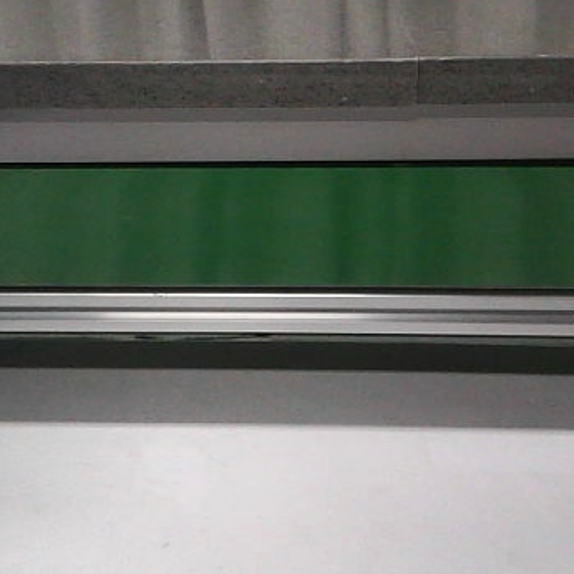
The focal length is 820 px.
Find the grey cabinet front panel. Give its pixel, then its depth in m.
(233, 133), 0.692 m
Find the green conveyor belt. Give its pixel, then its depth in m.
(485, 228), 0.406 m
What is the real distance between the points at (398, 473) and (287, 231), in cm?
13.1
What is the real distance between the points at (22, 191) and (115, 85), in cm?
21.5
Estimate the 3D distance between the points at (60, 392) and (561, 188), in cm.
28.9
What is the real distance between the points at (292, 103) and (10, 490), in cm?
41.4
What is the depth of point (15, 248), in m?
0.398
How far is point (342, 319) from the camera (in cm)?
36.2
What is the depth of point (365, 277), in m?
0.364
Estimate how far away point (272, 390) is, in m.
0.402
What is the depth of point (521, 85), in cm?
64.4
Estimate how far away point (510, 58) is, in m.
0.637
